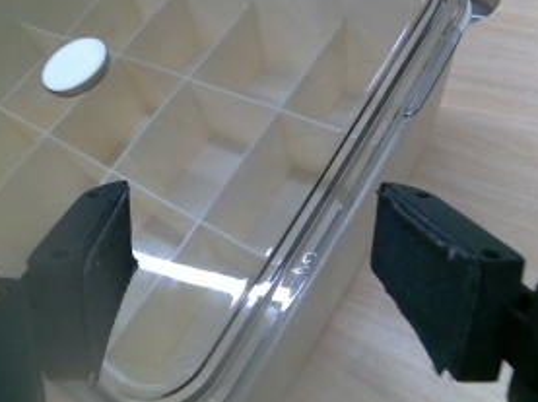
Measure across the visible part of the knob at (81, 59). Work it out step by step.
True size ≈ 3.4 cm
Opposite edges: (51, 91), (100, 41)
Size in pixels = √((100 − 51)² + (91 − 41)²) = 70 px
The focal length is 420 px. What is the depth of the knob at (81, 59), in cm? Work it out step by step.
Distance from the camera = focal length × true size ÷ size in pixels = 420 × 3.4 ÷ 70 = 20.4 cm
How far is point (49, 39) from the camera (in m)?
0.289
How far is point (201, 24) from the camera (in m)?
0.273
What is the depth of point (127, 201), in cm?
9.6
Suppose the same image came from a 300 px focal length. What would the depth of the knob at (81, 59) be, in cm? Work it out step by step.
Distance from the camera = focal length × true size ÷ size in pixels = 300 × 3.4 ÷ 70 = 14.6 cm
